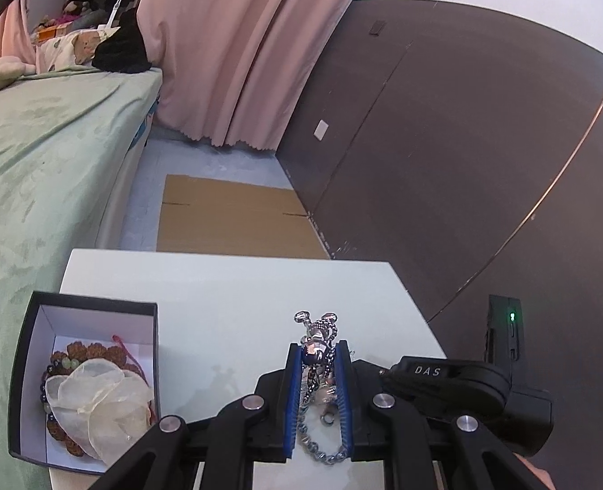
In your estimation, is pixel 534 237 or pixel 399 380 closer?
pixel 399 380

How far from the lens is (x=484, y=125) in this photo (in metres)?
0.579

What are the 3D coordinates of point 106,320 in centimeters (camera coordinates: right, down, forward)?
(-14.3, 5.0, 15.9)

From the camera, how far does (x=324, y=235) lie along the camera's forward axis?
1.208 m

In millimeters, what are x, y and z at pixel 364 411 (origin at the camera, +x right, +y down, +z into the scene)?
(18, 49, 70)

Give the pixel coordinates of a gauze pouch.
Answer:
(94,406)

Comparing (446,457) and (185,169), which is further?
(185,169)

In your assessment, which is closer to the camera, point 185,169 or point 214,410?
point 214,410

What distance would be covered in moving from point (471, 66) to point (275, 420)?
3.164 feet

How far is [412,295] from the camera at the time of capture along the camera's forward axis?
2.537 feet

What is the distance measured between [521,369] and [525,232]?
53.7 cm

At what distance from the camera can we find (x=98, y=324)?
0.158 metres

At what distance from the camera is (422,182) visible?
0.770 meters

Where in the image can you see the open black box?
[21, 375]

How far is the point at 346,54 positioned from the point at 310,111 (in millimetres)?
387

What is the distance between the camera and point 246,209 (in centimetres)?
119.6

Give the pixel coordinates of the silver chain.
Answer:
[316, 377]

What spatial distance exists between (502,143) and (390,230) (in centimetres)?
46.3

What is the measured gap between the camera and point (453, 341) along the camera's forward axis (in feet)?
2.055

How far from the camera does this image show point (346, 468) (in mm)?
171
